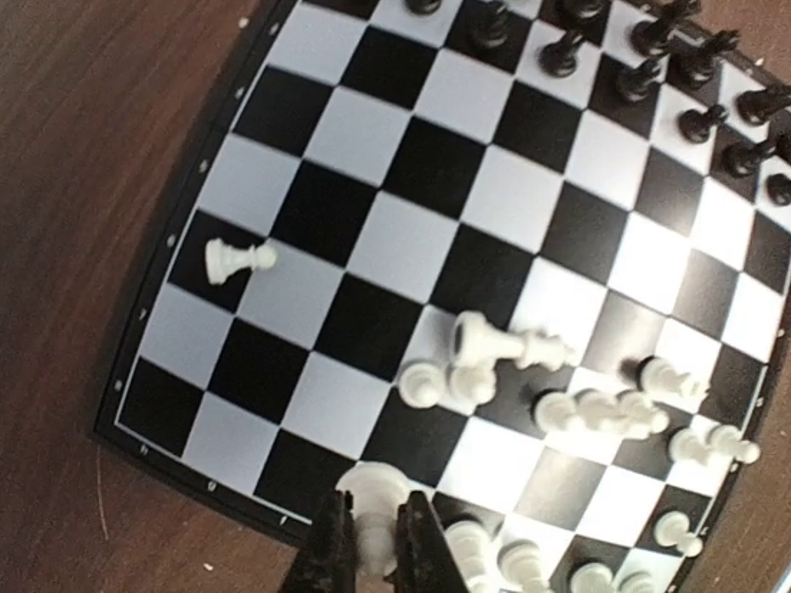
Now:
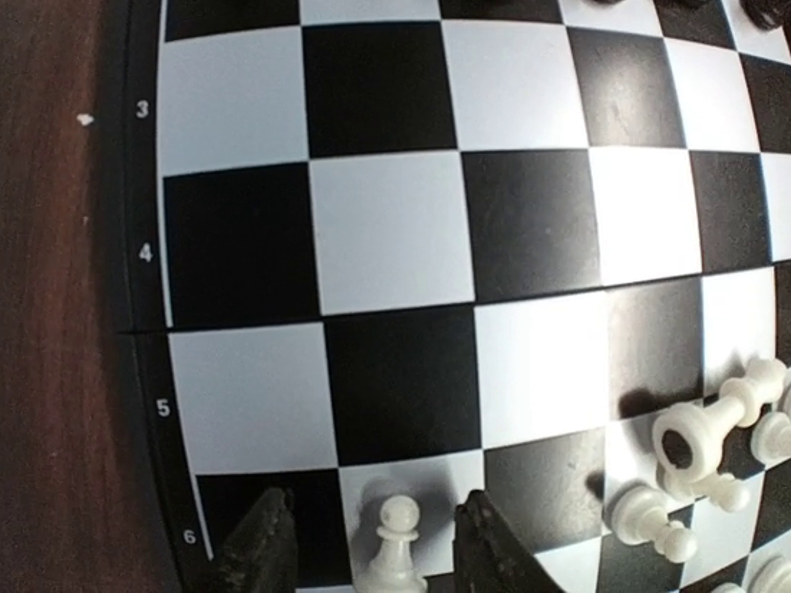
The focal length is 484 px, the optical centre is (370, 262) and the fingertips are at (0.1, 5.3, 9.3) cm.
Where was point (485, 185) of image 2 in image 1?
[417, 135]
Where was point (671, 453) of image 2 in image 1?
[456, 344]
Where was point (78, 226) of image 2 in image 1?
[210, 73]
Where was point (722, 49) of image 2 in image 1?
[636, 136]
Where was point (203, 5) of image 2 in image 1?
out of view
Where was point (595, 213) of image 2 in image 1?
[473, 177]
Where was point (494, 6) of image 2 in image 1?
[476, 52]
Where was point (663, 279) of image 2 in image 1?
[503, 241]
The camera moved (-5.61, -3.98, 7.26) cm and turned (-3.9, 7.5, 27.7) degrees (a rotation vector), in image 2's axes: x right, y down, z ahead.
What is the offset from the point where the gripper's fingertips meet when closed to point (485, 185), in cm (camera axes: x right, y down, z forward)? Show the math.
Same point in image 1: (417, 135)
Lens distortion: small
Corrected for the turn = (417, 135) rotated by (3.9, -7.5, -27.7) degrees = (282, 107)
Shift in x = 282 - 485 = -203 px
Pixels from centre = 282 - 370 = -88 px
Depth = (focal length * move right - pixels from centre * move ahead) / shift = (484 * (-5.61) - (-88) * 7.26) / (-203) = (-2715.24 - (-638.88)) / (-203) = -2076.36 / (-203) = 10.2 cm
Right of the camera = (x - centre x) * depth / focal length = (485 - 370) * 10.2 / 484 = 2.4 cm
Down from the camera = (y - centre y) * depth / focal length = (185 - 262) * 10.2 / 484 = -1.6 cm
From the fingertips = (right, down, depth) - fingertips = (2.4, -1.6, 10.2) - (0.1, 5.3, 9.3) = (2.3, -6.9, 0.9) cm
Between the fingers? no
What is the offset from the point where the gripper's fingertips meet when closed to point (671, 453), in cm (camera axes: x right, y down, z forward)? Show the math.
Same point in image 1: (456, 344)
Lens distortion: too large to triangulate
Depth by eye ~ 9.4 cm
Right of the camera ~ 7.2 cm
Down from the camera ~ 4.5 cm
From the fingertips = (right, down, depth) - fingertips = (7.2, 4.5, 9.4) - (0.1, 5.3, 9.3) = (7.1, -0.8, 0.1) cm
Between the fingers? no
